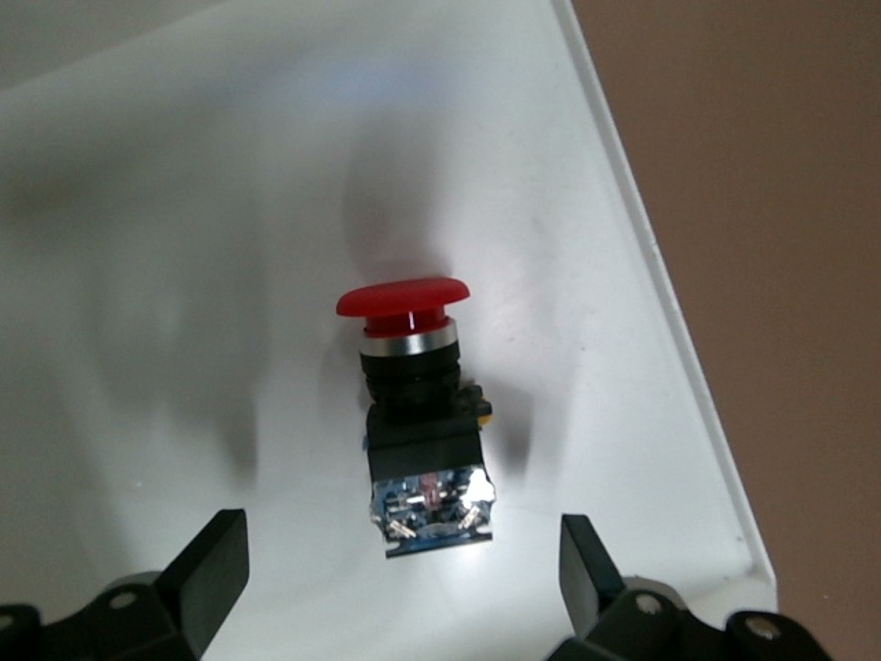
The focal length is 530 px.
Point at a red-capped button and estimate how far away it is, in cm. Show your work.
Position in the image: (405, 306)
Edge pixels: (343, 315), (457, 301)
Apparent size = √((457 - 343)² + (315 - 301)²) = 115 px
True size ≈ 3.3 cm
Distance from the camera = focal length × true size / apparent size = 530 × 3.3 / 115 = 15.2 cm
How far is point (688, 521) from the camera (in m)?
0.194
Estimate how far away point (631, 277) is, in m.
0.183
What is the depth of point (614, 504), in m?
0.192
